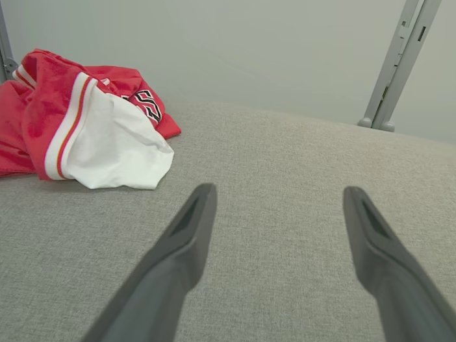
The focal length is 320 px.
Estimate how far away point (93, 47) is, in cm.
80.2
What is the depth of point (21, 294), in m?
0.212
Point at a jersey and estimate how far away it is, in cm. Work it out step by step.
Position in the image: (49, 118)
Endpoints: (50, 52), (52, 179)
Size in the image = sqrt((52 - 50)^2 + (179 - 52)^2) = 127 px
Physical size ≈ 11.9 cm
Depth = focal length * physical size / size in the image = 320 * 11.9 / 127 = 30.0 cm
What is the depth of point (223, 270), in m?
0.252
